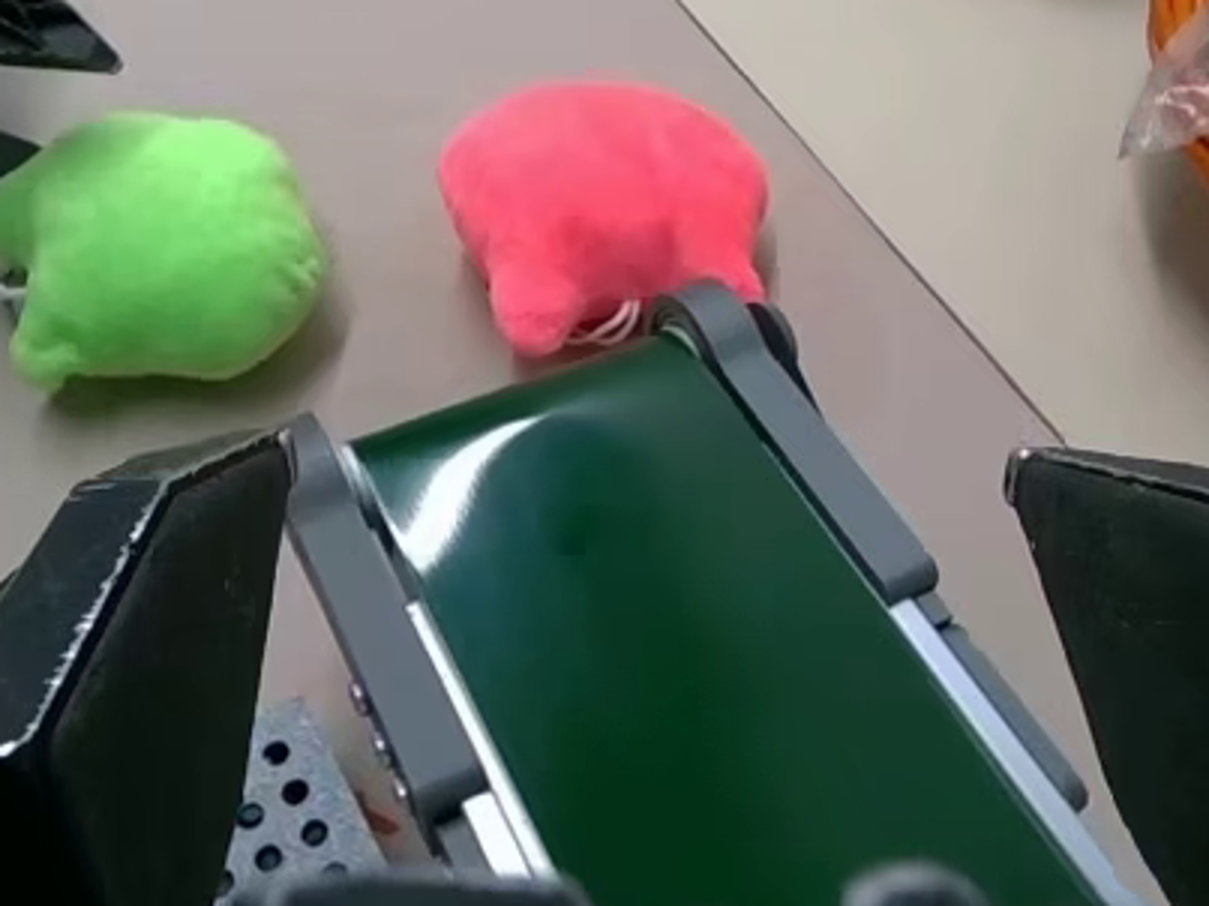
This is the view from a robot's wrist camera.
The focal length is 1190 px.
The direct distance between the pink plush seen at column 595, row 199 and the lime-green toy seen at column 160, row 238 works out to 117 millimetres.
